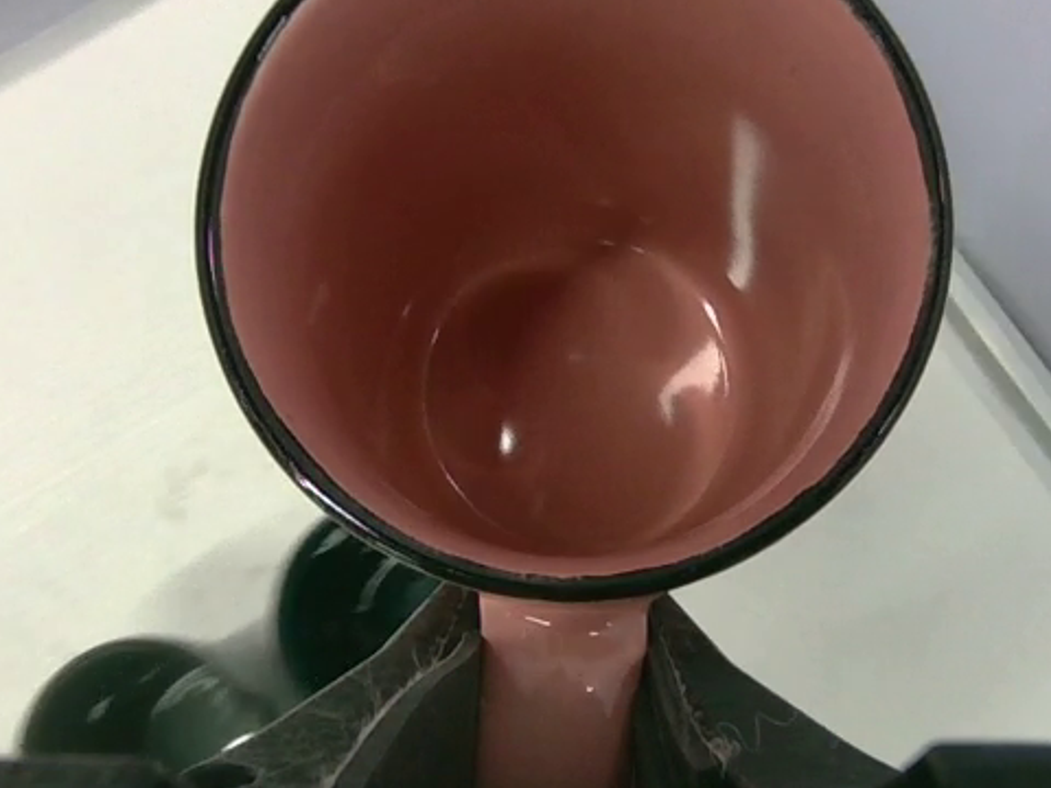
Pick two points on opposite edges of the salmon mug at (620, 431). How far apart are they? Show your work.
Physical size ≈ 6.8 cm
Opposite edges: (257, 431), (887, 431)
Apparent size = 887 − 257 = 630 px
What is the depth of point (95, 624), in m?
0.431
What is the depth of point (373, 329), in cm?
14.1
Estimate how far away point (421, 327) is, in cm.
15.2
